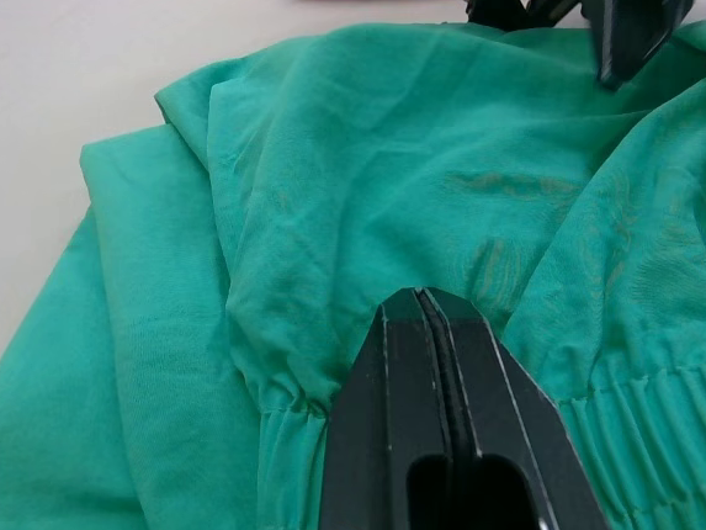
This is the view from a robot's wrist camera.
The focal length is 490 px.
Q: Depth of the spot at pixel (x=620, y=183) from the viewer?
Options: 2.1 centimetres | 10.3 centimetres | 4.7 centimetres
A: 10.3 centimetres
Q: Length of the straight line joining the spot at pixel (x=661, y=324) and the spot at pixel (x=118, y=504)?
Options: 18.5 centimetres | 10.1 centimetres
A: 10.1 centimetres
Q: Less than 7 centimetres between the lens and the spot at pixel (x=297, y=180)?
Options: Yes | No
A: No
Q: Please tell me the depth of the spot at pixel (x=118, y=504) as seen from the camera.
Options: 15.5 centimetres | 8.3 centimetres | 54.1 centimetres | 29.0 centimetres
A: 8.3 centimetres
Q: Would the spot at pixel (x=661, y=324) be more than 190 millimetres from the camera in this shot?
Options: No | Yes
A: No
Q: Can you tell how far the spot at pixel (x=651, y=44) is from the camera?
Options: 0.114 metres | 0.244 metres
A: 0.114 metres
